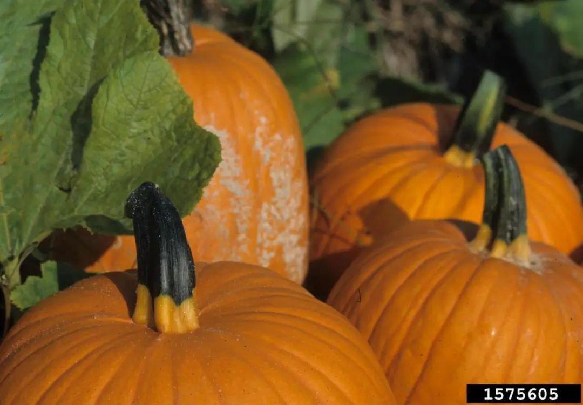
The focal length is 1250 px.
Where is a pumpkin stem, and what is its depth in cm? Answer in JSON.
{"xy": [161, 263], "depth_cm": 97.9}
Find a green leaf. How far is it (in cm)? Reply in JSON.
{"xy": [142, 141], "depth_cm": 112.1}
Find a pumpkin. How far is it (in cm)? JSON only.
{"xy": [242, 175], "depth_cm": 125.7}
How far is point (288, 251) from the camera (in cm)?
131.6
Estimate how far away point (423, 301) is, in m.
1.145
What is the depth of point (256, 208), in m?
1.275
